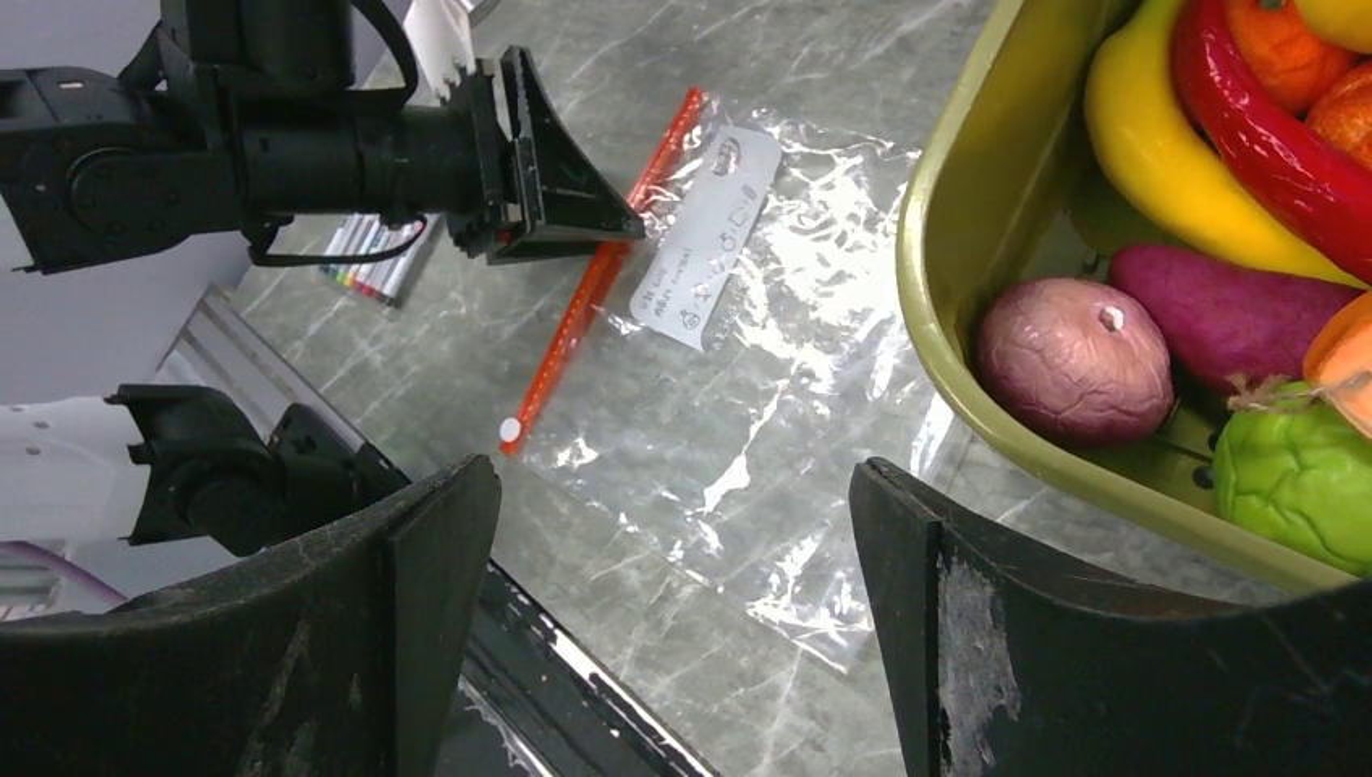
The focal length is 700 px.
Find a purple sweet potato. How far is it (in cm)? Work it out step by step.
Pixel: (1241, 316)
Endpoints: (1209, 387), (1237, 266)
Apparent span = sqrt((1237 - 1209)^2 + (387 - 266)^2) = 124 px
Real span: about 4.8 cm
Depth = focal length * real span / apparent span = 700 * 4.8 / 124 = 27.1 cm
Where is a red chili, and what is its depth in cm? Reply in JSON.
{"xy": [1308, 182], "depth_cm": 24.1}
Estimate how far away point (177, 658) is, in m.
0.058
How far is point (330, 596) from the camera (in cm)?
8.2
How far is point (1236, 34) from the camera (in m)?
0.269
